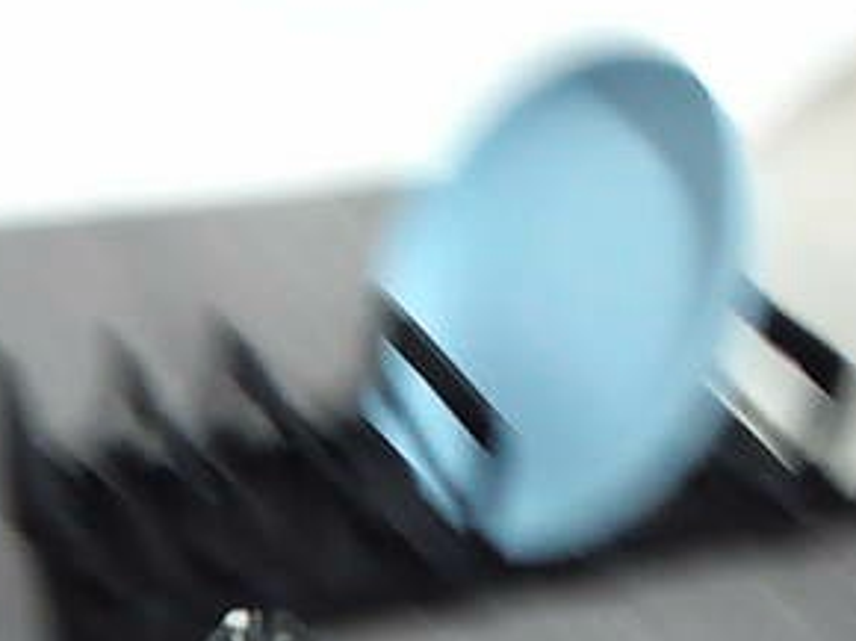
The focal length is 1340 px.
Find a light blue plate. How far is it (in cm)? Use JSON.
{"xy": [571, 267], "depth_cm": 54.3}
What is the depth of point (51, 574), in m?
0.497
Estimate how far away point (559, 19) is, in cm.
88.0
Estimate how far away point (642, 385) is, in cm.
48.9
